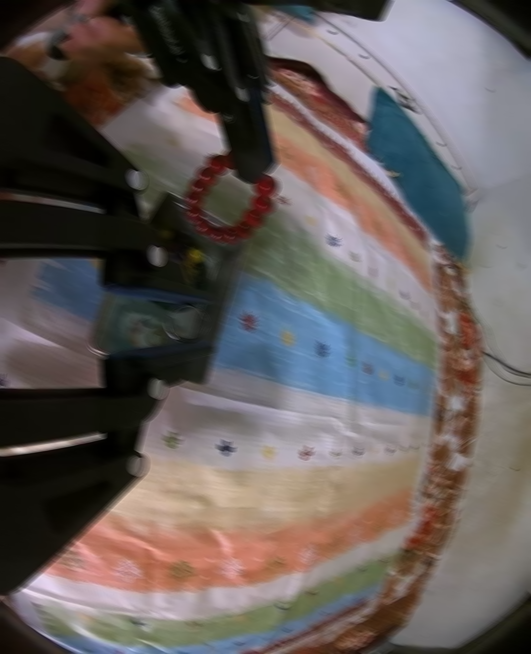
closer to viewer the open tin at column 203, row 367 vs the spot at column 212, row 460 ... the open tin at column 203, row 367
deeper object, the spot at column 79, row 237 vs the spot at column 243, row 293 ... the spot at column 243, row 293
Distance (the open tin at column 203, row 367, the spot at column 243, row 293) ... 13 cm
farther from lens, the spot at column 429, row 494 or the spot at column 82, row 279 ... the spot at column 429, row 494
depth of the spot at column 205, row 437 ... 23 cm
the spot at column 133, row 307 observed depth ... 21 cm
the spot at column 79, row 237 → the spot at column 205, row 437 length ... 23 cm
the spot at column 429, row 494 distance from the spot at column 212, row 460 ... 68 cm
